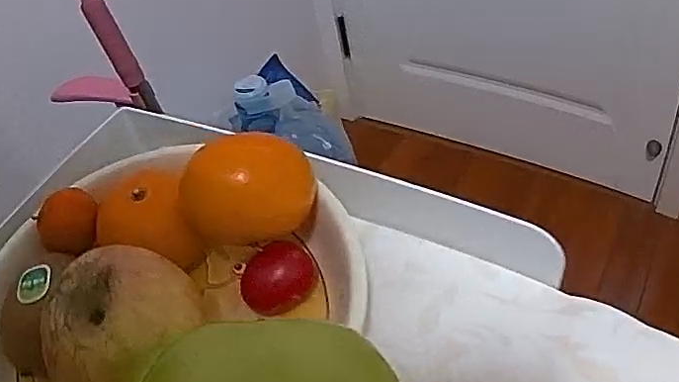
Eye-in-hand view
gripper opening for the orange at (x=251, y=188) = 0.059 m.
